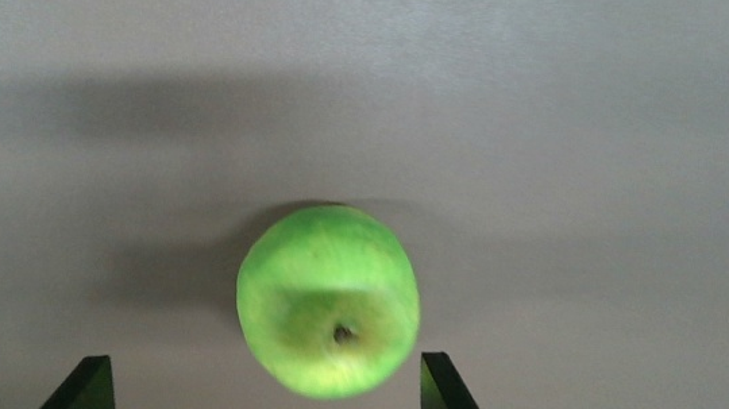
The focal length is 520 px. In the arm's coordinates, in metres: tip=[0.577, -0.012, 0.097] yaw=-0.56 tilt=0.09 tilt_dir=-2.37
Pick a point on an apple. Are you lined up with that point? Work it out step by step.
Apple: at (328, 300)
Going straight down, the gripper lands at: (274, 307)
Gap right in the image ~ 0.020 m
Gap up in the image ~ 0.004 m
Image right, in the arm's axes = (cos(yaw), sin(yaw)) = (cos(-0.56), sin(-0.56)) = (0.847, -0.531)
Image up, in the arm's axes = (-sin(yaw), cos(yaw)) = (0.531, 0.847)
Move = gap right * image right + gap up * image up = 0.020 * (0.847, -0.531) + 0.004 * (0.531, 0.847) = (0.019, -0.007) m
Goal = tip + move = (0.577, -0.012) + (0.019, -0.007) = (0.596, -0.019) m
Length of the move = sqrt(0.019**2 + (-0.007)**2) = 0.02025 m
Lined up (within 0.02 m)? 0.02025 >= 0.02, so no
